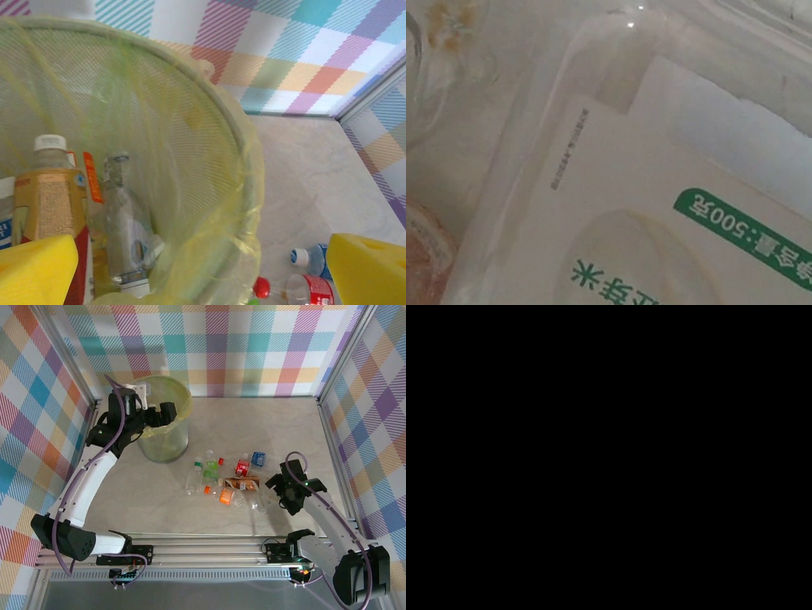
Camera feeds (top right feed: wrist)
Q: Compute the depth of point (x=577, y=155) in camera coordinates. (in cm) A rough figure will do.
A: Point (x=577, y=155) sits about 10 cm away.
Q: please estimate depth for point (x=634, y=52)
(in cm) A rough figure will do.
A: About 9 cm from the camera.
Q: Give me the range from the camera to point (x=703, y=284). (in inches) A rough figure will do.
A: The depth is 4 in.
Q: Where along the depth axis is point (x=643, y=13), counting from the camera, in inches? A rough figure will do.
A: Looks like 4 in.
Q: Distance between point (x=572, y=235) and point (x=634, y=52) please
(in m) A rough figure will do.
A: Somewhere around 0.04 m.
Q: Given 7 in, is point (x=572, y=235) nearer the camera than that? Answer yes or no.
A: yes
